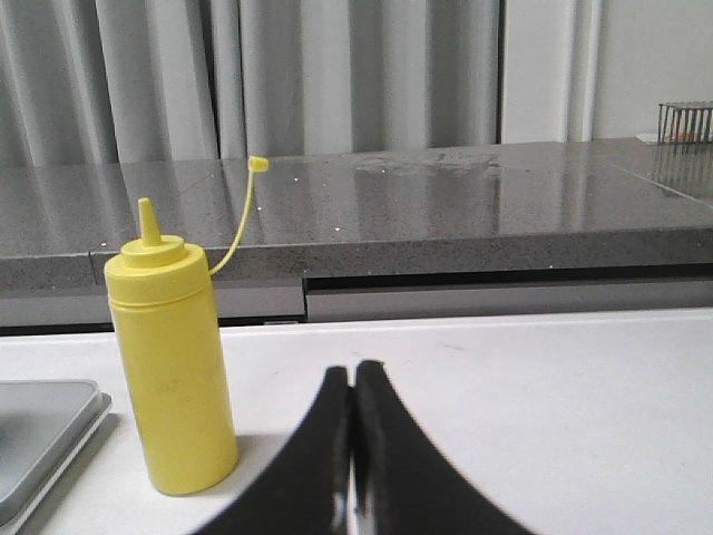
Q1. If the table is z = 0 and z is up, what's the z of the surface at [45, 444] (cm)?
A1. It's 3.5 cm up.

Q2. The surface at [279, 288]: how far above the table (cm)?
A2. Its height is 4.1 cm.

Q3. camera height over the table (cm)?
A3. The camera is at 27.1 cm.

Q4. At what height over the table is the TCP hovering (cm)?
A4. I'd estimate 20.3 cm.

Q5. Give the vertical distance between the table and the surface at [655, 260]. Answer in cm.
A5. Its height is 6.0 cm.

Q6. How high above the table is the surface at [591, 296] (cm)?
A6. It's 1.6 cm up.

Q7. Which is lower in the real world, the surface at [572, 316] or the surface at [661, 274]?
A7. The surface at [572, 316] is lower.

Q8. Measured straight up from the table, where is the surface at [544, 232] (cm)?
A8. Its height is 9.4 cm.

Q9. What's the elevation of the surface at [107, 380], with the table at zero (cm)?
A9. It's 0.0 cm up.

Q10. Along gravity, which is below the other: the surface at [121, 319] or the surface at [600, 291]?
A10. It's the surface at [600, 291].

